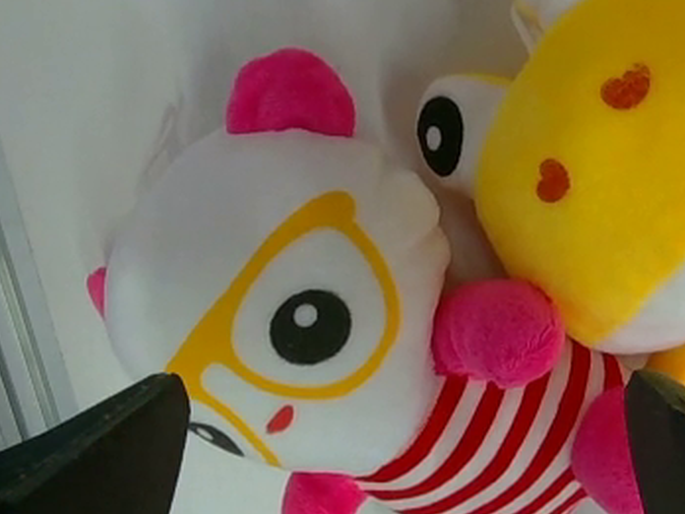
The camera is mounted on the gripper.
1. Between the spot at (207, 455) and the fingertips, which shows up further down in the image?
In the image, the spot at (207, 455) appears further down.
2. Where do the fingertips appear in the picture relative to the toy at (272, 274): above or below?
The fingertips appear below the toy at (272, 274) in the picture.
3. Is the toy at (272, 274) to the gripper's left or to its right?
My answer: left.
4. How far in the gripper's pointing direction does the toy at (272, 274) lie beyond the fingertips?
I'd say 2.0 inches.
